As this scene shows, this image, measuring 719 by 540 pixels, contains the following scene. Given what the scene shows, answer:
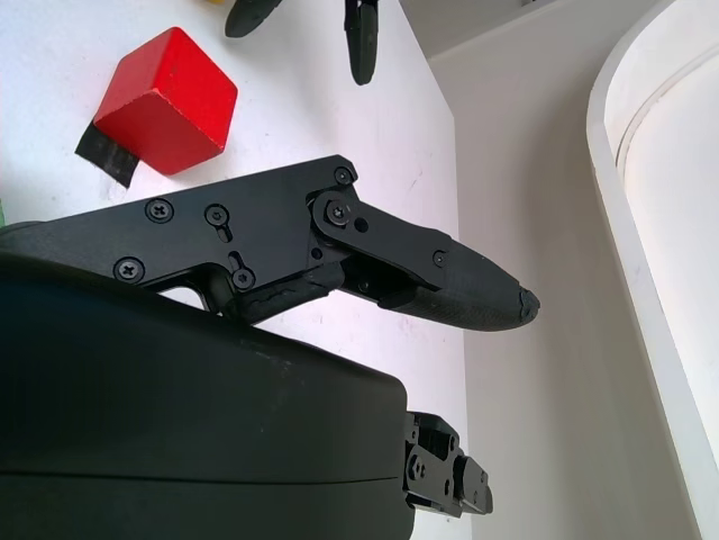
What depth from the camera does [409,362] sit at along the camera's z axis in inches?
19.54

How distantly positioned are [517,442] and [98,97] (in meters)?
0.77

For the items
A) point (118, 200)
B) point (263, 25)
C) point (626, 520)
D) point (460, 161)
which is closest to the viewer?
point (118, 200)

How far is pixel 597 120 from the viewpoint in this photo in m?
0.75

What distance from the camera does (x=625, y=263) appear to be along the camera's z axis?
2.043ft

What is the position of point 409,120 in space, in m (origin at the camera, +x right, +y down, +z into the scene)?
(0.061, -0.227, 0.670)

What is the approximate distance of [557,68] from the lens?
3.579ft

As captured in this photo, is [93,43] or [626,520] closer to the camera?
[93,43]

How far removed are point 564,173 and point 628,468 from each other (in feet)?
1.91

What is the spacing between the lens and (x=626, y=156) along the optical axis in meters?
0.88

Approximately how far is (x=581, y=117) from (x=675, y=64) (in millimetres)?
190

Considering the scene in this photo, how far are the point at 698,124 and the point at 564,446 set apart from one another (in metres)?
0.66

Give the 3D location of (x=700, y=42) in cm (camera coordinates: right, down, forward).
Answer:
(65.4, -45.0, 86.4)

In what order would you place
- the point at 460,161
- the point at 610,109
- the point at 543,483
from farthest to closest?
the point at 460,161, the point at 610,109, the point at 543,483

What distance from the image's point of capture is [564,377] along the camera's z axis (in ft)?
2.51

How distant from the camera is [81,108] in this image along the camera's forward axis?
21.7 cm

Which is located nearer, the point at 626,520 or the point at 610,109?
the point at 626,520

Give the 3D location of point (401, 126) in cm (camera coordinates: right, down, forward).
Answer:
(4.7, -20.7, 63.3)

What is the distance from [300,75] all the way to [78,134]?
24.3 cm

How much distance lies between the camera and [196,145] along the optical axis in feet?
0.76

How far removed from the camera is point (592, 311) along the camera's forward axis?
31.05 inches

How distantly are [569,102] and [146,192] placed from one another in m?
1.04

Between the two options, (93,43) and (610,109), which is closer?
(93,43)
